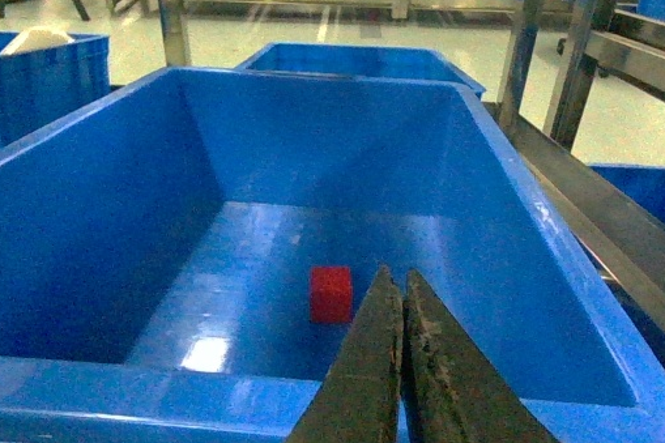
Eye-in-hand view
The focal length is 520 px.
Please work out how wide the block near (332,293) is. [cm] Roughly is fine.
4 cm.
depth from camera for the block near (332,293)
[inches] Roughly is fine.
18 in.
